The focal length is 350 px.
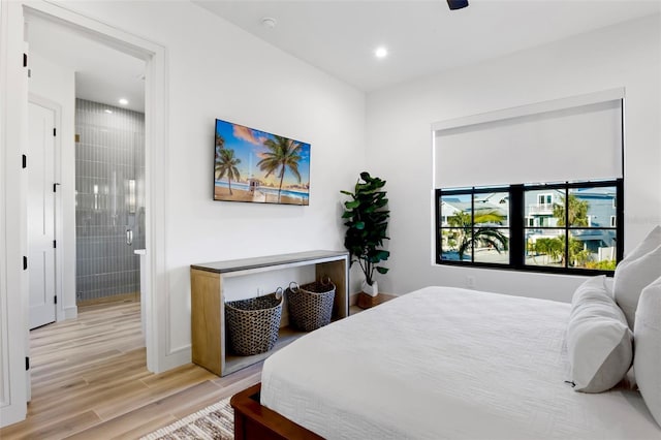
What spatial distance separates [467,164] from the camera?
3.99m

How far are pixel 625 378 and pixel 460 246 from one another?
10.1 feet

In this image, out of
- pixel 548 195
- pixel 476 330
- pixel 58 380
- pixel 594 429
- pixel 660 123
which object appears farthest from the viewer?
pixel 548 195

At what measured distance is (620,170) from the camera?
3154 millimetres

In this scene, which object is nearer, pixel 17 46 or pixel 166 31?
pixel 17 46

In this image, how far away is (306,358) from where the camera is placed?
1328 millimetres

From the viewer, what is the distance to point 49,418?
6.45 ft

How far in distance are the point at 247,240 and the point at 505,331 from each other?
2321mm

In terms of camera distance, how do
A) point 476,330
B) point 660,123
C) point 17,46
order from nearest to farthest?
point 476,330
point 17,46
point 660,123

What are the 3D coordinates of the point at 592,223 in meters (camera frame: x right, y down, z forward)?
(2.55, 0.04, 3.38)

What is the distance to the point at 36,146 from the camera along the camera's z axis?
143 inches

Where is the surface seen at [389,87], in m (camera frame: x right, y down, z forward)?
(0.78, -1.74, 4.56)

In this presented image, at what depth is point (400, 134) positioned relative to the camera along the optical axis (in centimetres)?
445

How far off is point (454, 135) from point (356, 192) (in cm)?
134

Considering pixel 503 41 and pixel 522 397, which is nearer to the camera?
pixel 522 397

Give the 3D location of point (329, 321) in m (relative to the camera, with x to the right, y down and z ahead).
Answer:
(-0.01, 1.08, 3.67)

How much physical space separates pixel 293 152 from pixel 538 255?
279 centimetres

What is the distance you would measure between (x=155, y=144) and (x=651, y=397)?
114 inches

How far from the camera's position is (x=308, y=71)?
12.9 ft

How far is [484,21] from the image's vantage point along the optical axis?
10.1 feet

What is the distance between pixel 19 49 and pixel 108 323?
2.85 meters

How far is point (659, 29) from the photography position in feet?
9.70
